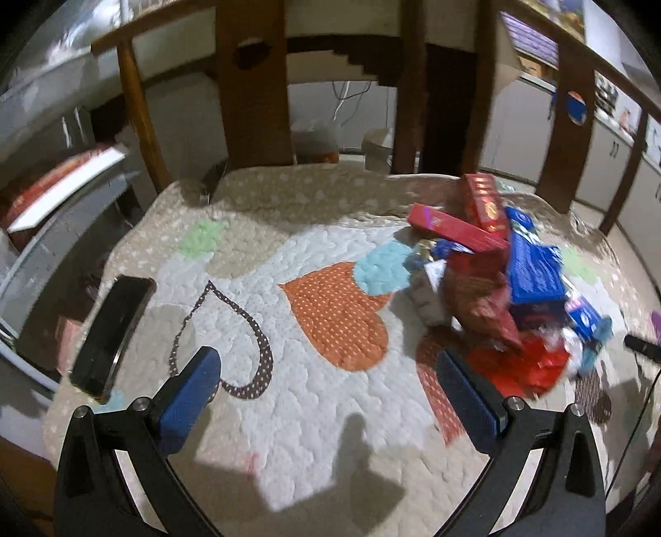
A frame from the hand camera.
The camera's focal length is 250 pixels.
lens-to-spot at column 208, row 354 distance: 10cm
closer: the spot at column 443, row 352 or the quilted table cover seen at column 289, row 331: the spot at column 443, row 352
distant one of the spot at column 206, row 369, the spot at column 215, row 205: the spot at column 215, row 205
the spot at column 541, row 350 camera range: 12cm
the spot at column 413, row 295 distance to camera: 21cm
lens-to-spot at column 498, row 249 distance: 13cm
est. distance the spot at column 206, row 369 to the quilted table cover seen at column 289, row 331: 12cm
